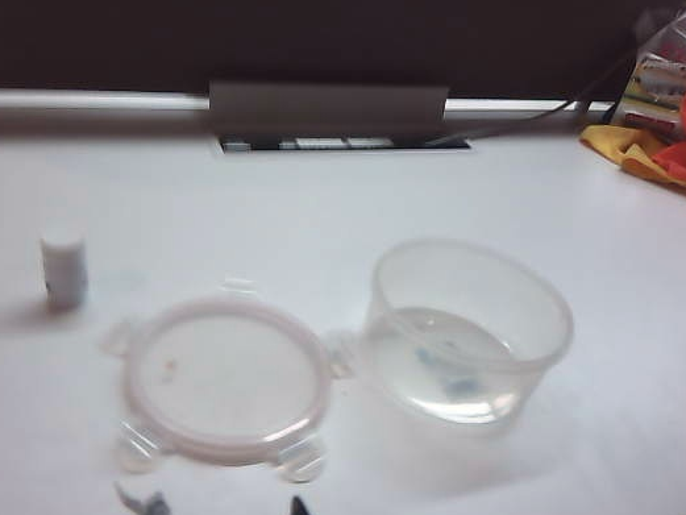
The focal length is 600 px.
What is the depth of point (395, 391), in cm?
47.2
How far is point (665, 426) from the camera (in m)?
0.487
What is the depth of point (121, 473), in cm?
38.3
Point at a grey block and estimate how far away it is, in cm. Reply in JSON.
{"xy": [327, 104], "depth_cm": 85.7}
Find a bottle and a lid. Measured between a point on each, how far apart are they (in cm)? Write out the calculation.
Bottle: pixel (62, 268), depth ≈ 47.5 cm
Lid: pixel (227, 379), depth ≈ 45.6 cm
Offset in the image plane ≈ 15.8 cm
Depth offset = 47.5 - 45.6 = 1.9 cm
Total distance = sqrt(offset in the image plane^2 + depth offset^2) = sqrt(15.8^2 + 1.9^2) = 15.9 cm
